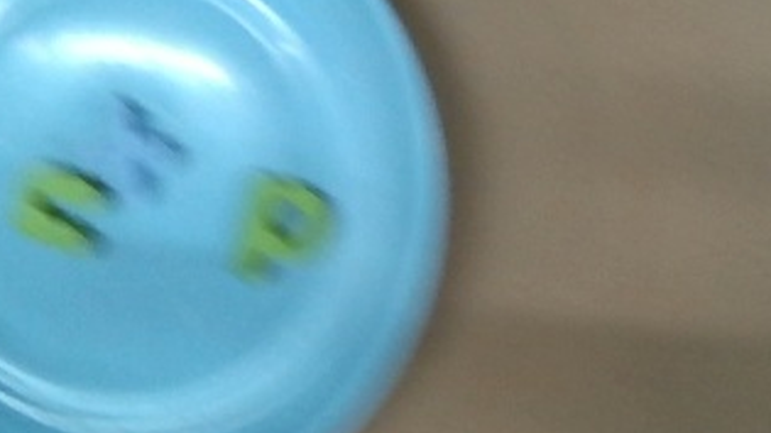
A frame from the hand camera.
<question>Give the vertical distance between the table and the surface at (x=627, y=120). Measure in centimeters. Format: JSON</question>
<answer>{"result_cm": 0.0}</answer>
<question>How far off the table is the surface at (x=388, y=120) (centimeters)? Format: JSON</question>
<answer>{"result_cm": 1.6}</answer>
